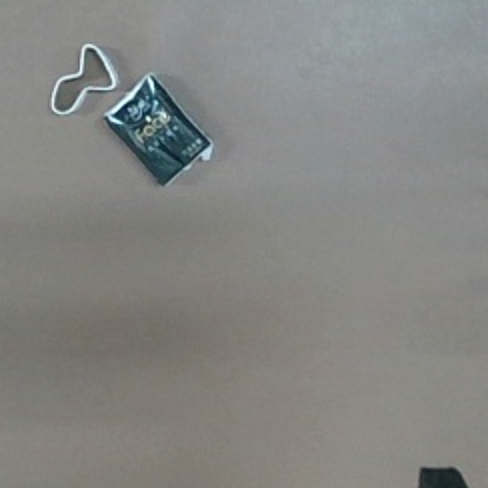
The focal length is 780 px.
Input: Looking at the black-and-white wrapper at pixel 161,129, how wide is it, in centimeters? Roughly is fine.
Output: About 5 cm
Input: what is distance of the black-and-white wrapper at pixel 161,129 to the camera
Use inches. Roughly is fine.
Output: About 24 in
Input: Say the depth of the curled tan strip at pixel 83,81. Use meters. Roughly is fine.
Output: About 0.63 m
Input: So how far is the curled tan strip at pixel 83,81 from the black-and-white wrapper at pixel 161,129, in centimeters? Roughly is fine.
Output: About 8 cm
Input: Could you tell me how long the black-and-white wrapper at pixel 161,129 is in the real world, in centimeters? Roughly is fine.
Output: About 7 cm
